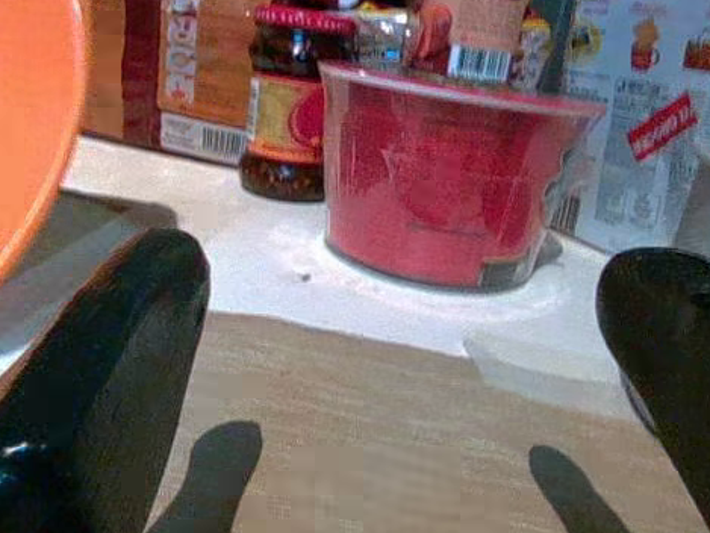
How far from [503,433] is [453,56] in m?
0.173

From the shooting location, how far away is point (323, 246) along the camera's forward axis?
11.34 inches

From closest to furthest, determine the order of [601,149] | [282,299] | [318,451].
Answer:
[318,451] → [282,299] → [601,149]

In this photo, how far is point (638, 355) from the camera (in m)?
0.093

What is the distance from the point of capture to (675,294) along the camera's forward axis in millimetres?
81

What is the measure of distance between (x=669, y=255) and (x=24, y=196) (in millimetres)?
153

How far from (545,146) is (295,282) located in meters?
0.110

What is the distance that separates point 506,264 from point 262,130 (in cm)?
15.8

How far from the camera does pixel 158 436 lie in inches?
3.15

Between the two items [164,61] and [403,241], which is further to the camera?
[164,61]

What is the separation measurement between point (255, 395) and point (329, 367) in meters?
0.027

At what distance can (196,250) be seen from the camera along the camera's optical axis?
92 millimetres

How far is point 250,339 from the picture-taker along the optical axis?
0.624ft

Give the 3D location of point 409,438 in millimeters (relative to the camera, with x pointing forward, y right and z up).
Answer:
(156, 14, -42)

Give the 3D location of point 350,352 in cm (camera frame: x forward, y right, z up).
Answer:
(19.3, -0.1, -2.6)

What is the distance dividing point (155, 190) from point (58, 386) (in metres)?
0.288

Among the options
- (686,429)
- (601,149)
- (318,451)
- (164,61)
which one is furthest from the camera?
(164,61)

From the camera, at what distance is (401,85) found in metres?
0.219

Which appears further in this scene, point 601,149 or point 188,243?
point 601,149

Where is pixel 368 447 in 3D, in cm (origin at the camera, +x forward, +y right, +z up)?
(15.1, 0.3, -4.3)

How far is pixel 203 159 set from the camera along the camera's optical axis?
15.99 inches

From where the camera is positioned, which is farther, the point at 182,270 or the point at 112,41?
the point at 112,41

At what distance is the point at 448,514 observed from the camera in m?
0.134
